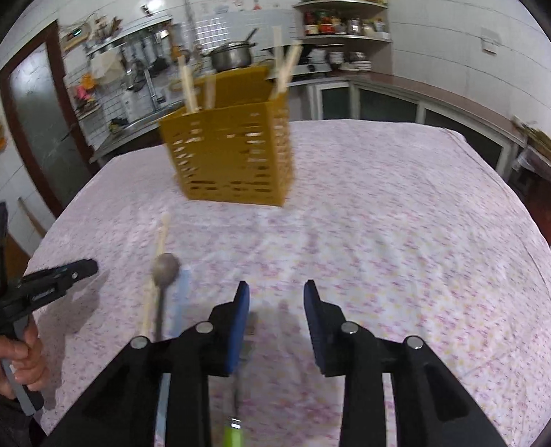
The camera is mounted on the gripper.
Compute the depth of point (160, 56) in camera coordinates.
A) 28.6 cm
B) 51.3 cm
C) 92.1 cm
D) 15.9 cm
C) 92.1 cm

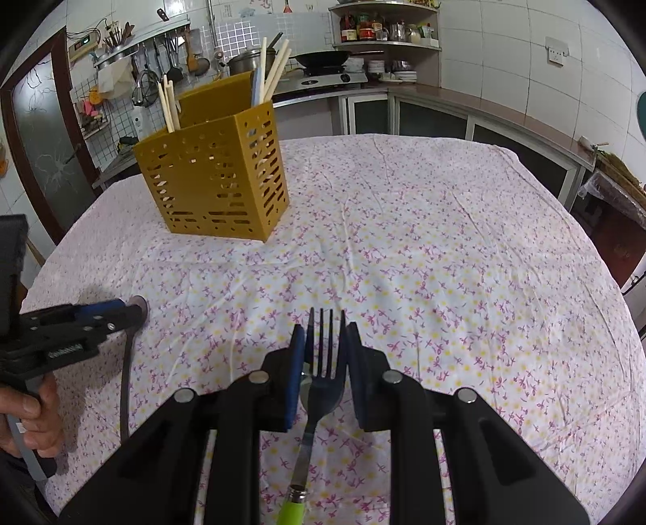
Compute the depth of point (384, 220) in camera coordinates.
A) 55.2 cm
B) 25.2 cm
B) 25.2 cm

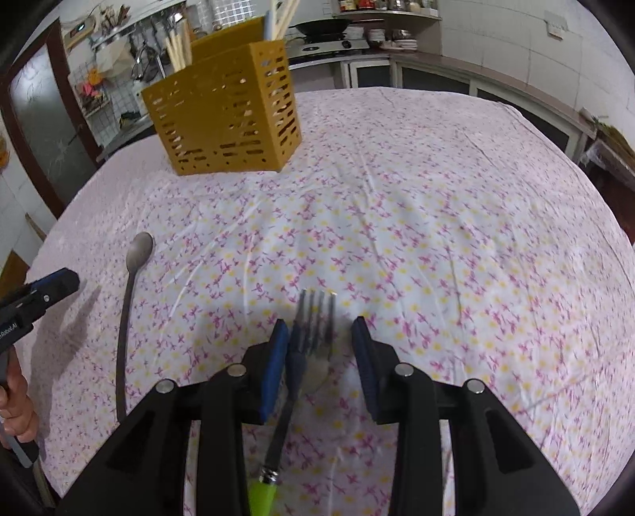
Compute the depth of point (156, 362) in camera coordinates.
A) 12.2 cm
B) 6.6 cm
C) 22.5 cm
A) 12.2 cm

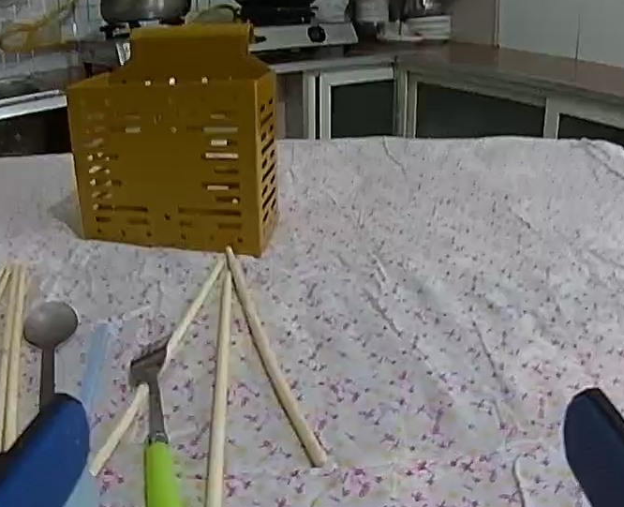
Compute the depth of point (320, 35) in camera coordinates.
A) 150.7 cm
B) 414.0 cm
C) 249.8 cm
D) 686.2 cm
A) 150.7 cm

